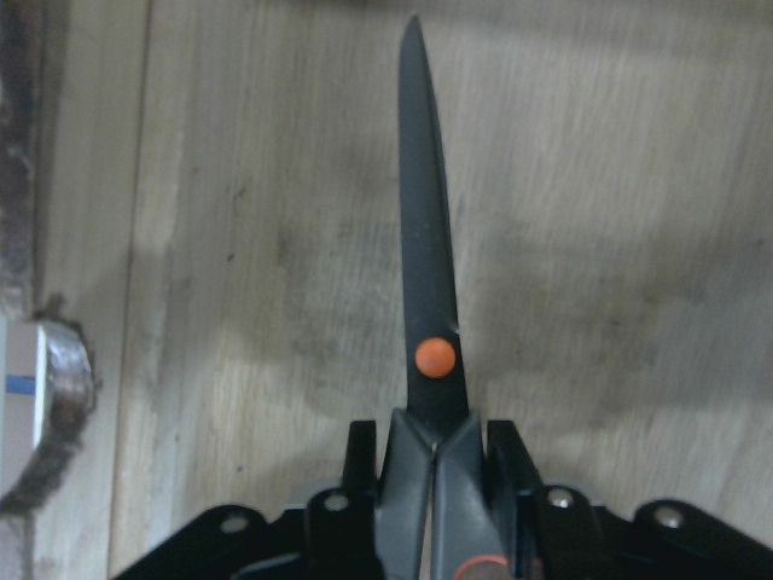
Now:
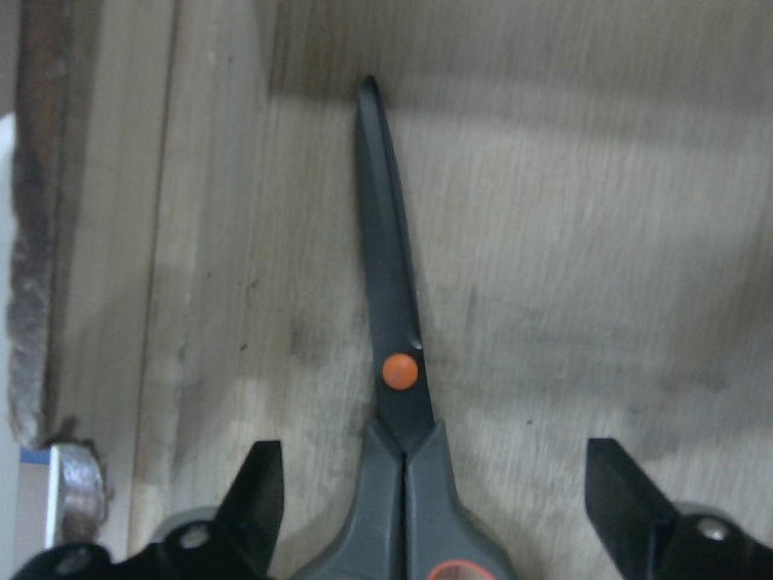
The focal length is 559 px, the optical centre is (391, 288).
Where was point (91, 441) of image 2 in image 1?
[78, 324]
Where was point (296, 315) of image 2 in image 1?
[284, 224]
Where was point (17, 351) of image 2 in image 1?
[2, 220]
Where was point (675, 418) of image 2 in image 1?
[656, 329]
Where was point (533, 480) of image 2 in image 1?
[516, 389]
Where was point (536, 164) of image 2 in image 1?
[527, 72]
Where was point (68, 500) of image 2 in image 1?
[56, 387]
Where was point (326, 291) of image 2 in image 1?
[314, 200]
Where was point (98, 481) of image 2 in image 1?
[86, 369]
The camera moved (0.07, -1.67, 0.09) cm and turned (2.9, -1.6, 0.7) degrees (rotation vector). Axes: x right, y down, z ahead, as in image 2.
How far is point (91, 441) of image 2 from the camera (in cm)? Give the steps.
Match in image 1: (78, 324)
Lens distortion: small
Corrected for the turn = (78, 324) rotated by (-2.9, 1.6, -0.7) degrees = (97, 355)
Disparity in y = 355 - 441 = -86 px
Pixels from centre = 355 - 288 = 67 px
Depth = (focal length * move down - pixels from centre * move ahead) / disparity = (559 * (-1.67) - 67 * 0.09) / (-86) = (-933.53 - 6.03) / (-86) = -939.56 / (-86) = 10.9 cm
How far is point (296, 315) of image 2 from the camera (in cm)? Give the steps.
Match in image 1: (284, 224)
Lens distortion: small
Corrected for the turn = (284, 224) rotated by (-2.9, 1.6, -0.7) degrees = (300, 254)
Disparity in y = 254 - 315 = -61 px
Pixels from centre = 254 - 288 = -34 px
Depth = (focal length * move down - pixels from centre * move ahead) / disparity = (559 * (-1.67) - (-34) * 0.09) / (-61) = (-933.53 - (-3.06)) / (-61) = -930.47 / (-61) = 15.3 cm
